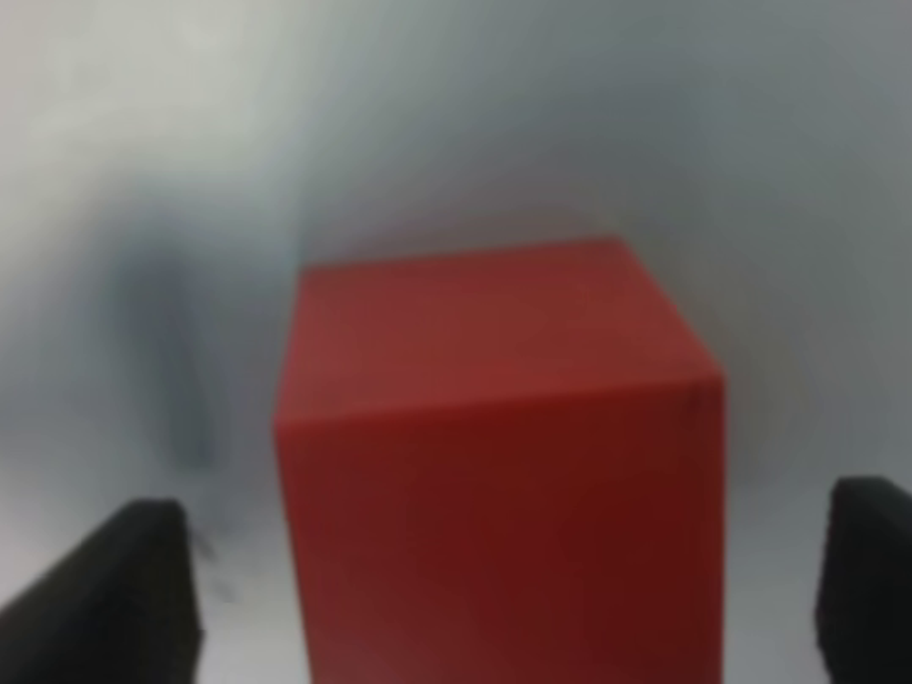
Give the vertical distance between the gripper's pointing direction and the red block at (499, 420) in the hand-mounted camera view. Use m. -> 0.030 m up.
